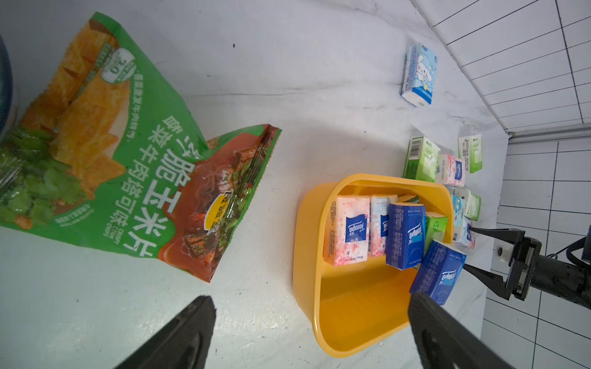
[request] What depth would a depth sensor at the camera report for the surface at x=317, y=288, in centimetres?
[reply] 17.3 cm.
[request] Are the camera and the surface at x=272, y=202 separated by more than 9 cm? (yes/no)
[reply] Yes.
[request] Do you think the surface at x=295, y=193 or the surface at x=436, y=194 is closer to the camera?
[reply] The surface at x=295, y=193.
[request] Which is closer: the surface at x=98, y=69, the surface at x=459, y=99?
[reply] The surface at x=98, y=69.
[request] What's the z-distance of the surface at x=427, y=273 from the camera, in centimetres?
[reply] 26.2 cm.
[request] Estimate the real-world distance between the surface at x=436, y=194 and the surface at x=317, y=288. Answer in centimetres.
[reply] 22.2 cm.
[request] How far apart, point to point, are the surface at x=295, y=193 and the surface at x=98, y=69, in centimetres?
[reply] 17.2 cm.
